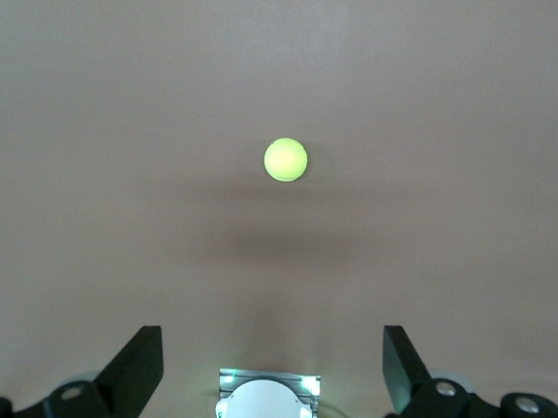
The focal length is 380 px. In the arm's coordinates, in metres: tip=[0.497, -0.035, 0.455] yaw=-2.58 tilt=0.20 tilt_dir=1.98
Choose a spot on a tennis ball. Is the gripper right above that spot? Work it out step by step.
Tennis ball: at (287, 156)
Going straight down, the gripper lands at: (298, 154)
Gap right in the image ≈ -0.017 m
Gap up in the image ≈ -0.002 m
Image right, in the arm's axes = (cos(yaw), sin(yaw)) = (cos(-2.58), sin(-2.58)) = (-0.846, -0.533)
Image up, in the arm's axes = (-sin(yaw), cos(yaw)) = (0.533, -0.846)
Move = gap right * image right + gap up * image up = -0.017 * (-0.846, -0.533) + (-0.002) * (0.533, -0.846) = (0.013, 0.011) m
New position = tip + move = (0.497, -0.035) + (0.013, 0.011) = (0.510, -0.024) m
Distance to move = sqrt(0.013^2 + 0.011^2) = 0.017 m
Lined up (within 0.02 m)? 0.017 < 0.02, so yes
